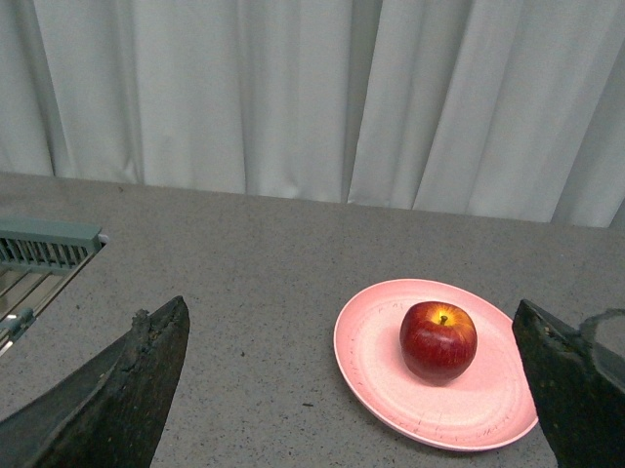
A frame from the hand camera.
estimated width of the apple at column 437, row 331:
7cm.
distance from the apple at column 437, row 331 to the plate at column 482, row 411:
10cm.
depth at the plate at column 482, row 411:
39cm.
